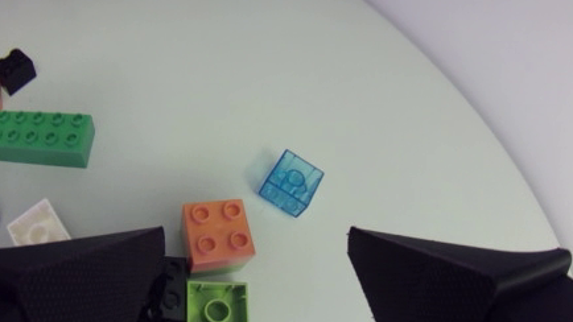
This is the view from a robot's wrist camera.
Q1. Next: the black brick at (163, 318) or the spot at pixel (136, 294), which is closer to the camera?
A1. spot at pixel (136, 294)

Q2. camera to the spot at pixel (341, 90) distance pls
[centimeters] Just the number.
A2. 30.5

Q3. which of the spot at pixel (353, 219) and the spot at pixel (194, 53) does the camera see from farther away
A3. spot at pixel (194, 53)

Q4. Which one is deeper in the image, the spot at pixel (300, 155) or the spot at pixel (489, 57)?
A4. spot at pixel (489, 57)

